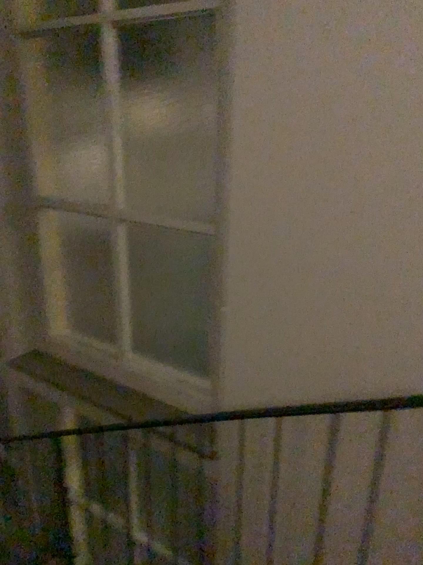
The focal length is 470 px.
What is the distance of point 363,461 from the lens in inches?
66.5

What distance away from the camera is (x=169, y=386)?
2494mm

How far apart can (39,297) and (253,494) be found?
1.74 m

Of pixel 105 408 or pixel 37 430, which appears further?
pixel 37 430

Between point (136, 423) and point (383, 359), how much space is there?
4.39ft

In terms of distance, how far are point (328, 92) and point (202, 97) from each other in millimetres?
682

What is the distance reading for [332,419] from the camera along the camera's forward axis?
5.59 feet

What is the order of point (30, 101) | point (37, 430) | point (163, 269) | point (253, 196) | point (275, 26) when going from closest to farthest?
point (275, 26) → point (253, 196) → point (163, 269) → point (30, 101) → point (37, 430)

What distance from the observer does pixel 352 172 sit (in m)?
1.45

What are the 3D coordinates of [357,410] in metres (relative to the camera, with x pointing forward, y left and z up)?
(1.58, -0.49, -0.45)

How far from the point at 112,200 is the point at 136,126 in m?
0.40

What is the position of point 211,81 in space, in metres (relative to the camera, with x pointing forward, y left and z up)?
(1.90, 0.00, 0.78)

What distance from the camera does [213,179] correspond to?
78.9 inches

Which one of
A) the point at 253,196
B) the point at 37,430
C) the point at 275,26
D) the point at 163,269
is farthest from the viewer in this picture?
the point at 37,430

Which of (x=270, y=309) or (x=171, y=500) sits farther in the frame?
(x=171, y=500)

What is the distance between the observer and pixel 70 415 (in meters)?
2.86

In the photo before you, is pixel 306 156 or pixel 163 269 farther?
pixel 163 269

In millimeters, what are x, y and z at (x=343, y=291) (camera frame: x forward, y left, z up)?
(1562, -442, -50)

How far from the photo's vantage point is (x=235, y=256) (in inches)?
69.8

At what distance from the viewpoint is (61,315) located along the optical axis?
114 inches

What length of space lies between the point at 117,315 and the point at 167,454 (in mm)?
785

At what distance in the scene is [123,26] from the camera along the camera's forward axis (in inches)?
83.6

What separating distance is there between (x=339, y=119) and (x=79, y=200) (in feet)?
5.18
